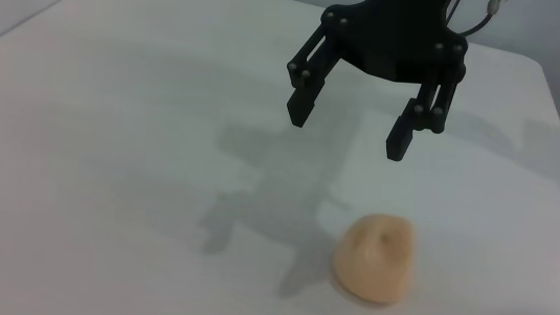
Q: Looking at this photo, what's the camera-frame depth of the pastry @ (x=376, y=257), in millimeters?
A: Its depth is about 417 mm.
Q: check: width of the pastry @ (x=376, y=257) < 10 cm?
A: yes
